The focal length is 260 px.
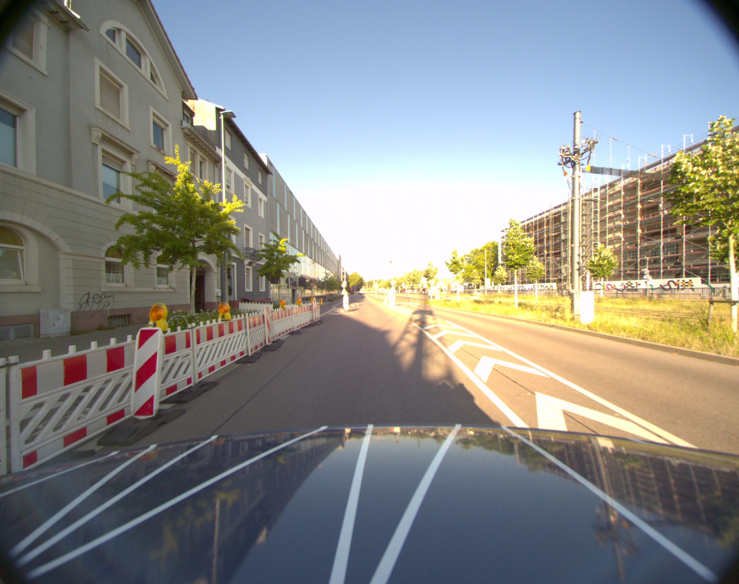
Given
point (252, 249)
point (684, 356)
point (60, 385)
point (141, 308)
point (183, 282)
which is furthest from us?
point (252, 249)

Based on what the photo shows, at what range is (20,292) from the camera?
798 centimetres

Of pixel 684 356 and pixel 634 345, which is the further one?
pixel 634 345

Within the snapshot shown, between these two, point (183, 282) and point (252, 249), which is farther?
point (252, 249)

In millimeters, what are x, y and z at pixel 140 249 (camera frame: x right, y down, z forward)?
(-7647, -1495, 8607)

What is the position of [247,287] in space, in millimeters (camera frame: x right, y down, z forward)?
(-11476, -720, 24038)

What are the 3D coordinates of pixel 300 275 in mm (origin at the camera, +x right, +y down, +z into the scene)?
(-12314, -3364, 45492)

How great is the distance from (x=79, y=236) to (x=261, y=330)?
8.60 meters

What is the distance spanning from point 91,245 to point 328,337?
385 inches

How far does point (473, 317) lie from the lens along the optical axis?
15.4 m

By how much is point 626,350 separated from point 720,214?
14.5 feet

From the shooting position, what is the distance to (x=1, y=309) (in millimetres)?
7585

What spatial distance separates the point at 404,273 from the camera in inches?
2257

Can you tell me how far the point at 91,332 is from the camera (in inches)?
389

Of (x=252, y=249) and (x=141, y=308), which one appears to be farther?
(x=252, y=249)

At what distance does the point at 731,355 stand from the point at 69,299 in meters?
18.5

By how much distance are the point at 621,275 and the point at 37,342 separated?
6635cm

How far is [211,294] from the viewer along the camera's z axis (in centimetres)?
1827

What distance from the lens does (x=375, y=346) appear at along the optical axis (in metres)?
8.02

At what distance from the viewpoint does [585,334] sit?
819 centimetres

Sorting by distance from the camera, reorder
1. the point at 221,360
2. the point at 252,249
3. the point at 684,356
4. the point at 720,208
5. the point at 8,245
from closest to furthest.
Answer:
the point at 221,360 → the point at 684,356 → the point at 720,208 → the point at 8,245 → the point at 252,249

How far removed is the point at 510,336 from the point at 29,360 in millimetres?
13496

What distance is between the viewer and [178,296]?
48.2 feet
